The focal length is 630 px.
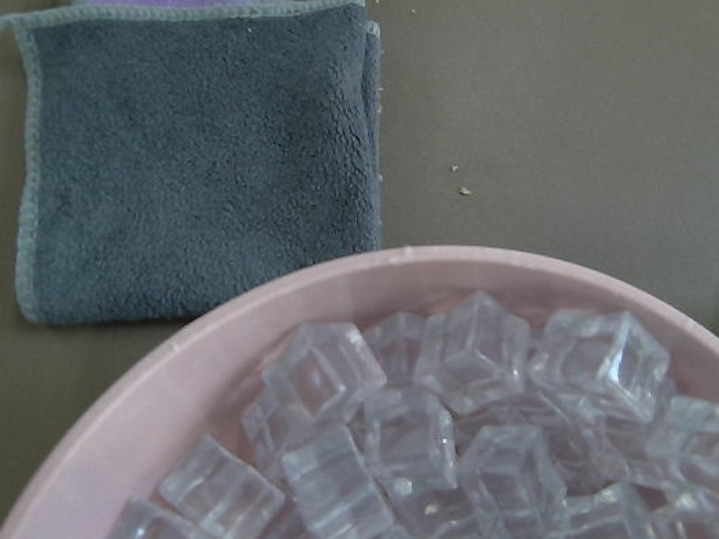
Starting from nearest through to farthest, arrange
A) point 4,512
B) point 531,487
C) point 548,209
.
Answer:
point 531,487 → point 4,512 → point 548,209

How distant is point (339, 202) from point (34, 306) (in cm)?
10.9

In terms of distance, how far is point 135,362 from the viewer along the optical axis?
22.8cm

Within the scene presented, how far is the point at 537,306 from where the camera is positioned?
156 mm

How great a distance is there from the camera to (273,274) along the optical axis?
227mm

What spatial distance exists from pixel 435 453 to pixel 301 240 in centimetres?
9.0

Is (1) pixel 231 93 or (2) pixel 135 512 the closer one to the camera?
(2) pixel 135 512

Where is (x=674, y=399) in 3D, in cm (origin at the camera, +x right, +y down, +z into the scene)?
(7.6, 3.2, 15.2)

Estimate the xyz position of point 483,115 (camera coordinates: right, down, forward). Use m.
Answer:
(0.051, -0.063, 0.258)

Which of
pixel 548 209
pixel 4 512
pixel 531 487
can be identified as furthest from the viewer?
pixel 548 209

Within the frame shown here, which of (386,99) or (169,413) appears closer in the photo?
(169,413)

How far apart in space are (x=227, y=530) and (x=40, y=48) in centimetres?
18.2

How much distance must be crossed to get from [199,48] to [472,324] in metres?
0.15

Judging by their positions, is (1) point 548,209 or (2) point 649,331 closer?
(2) point 649,331

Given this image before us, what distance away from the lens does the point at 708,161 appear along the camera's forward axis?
0.865ft

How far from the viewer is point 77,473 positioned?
145 mm

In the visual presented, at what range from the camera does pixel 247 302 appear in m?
0.15

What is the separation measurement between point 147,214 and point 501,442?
0.14 m

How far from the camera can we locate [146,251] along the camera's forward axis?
0.22m

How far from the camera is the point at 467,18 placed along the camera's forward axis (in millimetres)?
264

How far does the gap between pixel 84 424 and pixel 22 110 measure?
0.15 metres

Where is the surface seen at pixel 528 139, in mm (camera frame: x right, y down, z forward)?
(70, -54, 258)

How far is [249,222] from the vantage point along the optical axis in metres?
0.23
